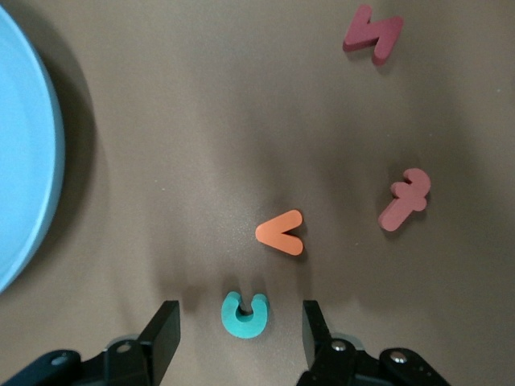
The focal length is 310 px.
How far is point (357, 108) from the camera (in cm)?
16.2
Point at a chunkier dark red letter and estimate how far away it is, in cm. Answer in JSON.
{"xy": [372, 34], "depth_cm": 15.6}
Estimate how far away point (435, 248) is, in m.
0.16
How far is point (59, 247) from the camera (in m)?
0.18
